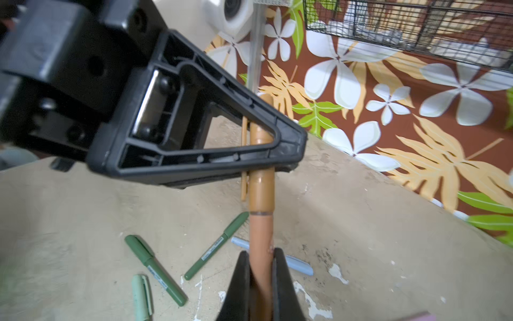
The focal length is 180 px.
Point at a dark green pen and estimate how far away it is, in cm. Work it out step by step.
Pixel: (141, 250)
Edge pixels: (129, 235), (184, 304)
Apparent size = sqrt((184 - 129)^2 + (304 - 235)^2) = 88 px
Physical size: about 13.0 cm
Distance = focal length * physical size / apparent size = 180 * 13.0 / 88 = 26.6 cm
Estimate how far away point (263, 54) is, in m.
0.692
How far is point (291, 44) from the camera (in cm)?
59.6
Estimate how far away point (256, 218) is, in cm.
8.8
